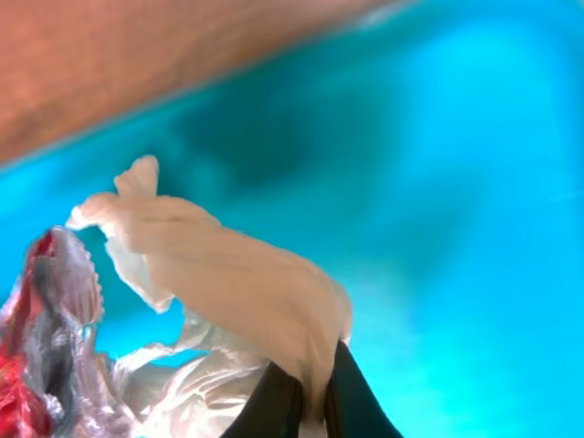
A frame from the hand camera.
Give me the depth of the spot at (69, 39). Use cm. approx. 14.3 centimeters
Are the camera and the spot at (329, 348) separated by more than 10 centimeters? nope
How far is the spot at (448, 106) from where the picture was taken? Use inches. approx. 5.5 inches
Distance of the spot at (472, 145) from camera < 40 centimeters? yep
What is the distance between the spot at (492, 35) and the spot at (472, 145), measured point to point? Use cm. approx. 3.8 centimeters
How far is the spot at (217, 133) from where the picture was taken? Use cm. approx. 15.0 centimeters
